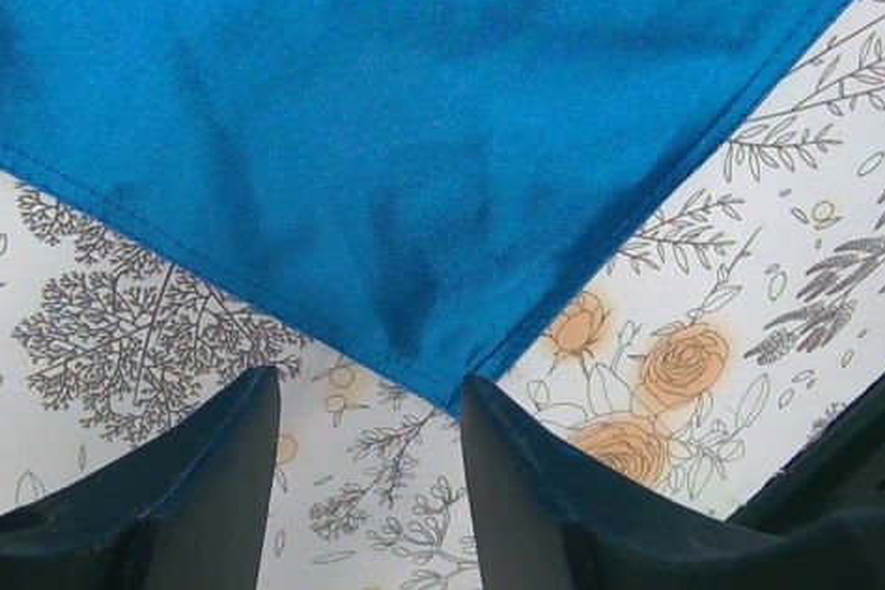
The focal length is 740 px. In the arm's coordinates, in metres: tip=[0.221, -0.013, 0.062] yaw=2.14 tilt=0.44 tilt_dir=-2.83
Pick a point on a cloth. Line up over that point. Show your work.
Cloth: at (385, 86)
Spot straight below the gripper: (348, 291)
Gap right in the image: about 0.010 m
Gap up in the image: about 0.052 m
Image right, in the arm's axes = (cos(yaw), sin(yaw)) = (cos(2.14), sin(2.14)) = (-0.539, 0.842)
Image up, in the arm's axes = (-sin(yaw), cos(yaw)) = (-0.842, -0.539)
Move = gap right * image right + gap up * image up = 0.010 * (-0.539, 0.842) + 0.052 * (-0.842, -0.539) = (-0.049, -0.020) m
New position = tip + move = (0.221, -0.013) + (-0.049, -0.020) = (0.172, -0.033) m
Distance to move = sqrt((-0.049)^2 + (-0.020)^2) = 0.053 m
Lined up before the move (within 0.02 m)? 0.053 >= 0.02, so no
